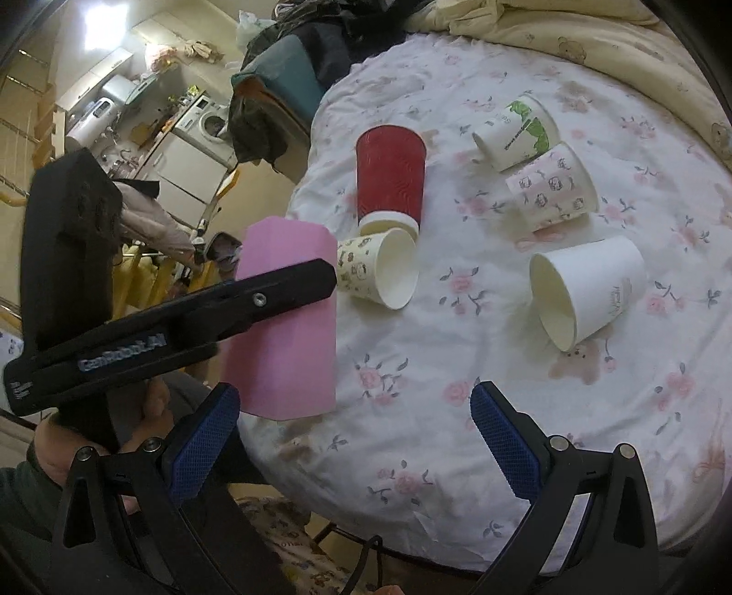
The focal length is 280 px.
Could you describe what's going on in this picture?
Several cups, one of them red and the others mostly pale, are scattered on a bed covered with a floral sheet. On the left, a hand holds a black gripper device next to a pink object, while another gripper's jaws reach in from the bottom. A cluttered room with a washing machine is visible in the background.

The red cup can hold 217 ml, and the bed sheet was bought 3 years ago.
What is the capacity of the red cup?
217 ml

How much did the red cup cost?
The photo can't show its price.

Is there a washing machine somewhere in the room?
Yes, in the background.

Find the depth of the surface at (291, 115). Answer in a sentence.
I'd say 49.2 cm.

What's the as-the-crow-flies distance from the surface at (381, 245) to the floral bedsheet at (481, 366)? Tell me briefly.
12.5 cm or so.

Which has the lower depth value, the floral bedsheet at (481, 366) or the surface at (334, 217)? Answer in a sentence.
The closer one is the floral bedsheet at (481, 366).

